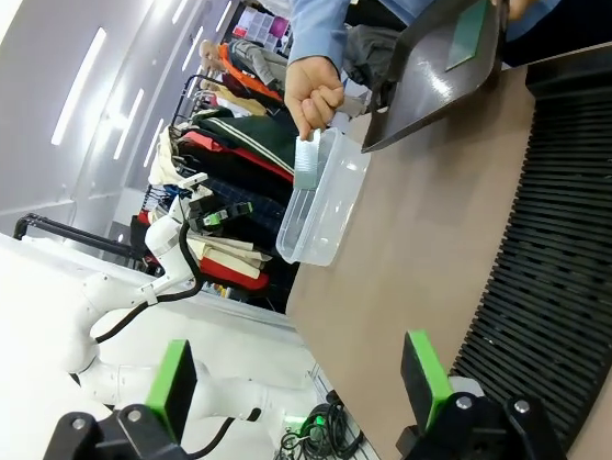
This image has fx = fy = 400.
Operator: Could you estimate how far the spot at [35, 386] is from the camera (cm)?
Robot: 176.9 centimeters.
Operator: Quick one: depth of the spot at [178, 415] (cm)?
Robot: 10.9 centimeters.
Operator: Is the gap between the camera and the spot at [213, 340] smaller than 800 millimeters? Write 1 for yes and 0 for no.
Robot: 0
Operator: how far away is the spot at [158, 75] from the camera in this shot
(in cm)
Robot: 534.9 centimeters.
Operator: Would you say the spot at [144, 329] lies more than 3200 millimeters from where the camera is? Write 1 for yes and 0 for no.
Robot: 0
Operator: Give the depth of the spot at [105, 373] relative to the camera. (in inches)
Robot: 33.9 inches.
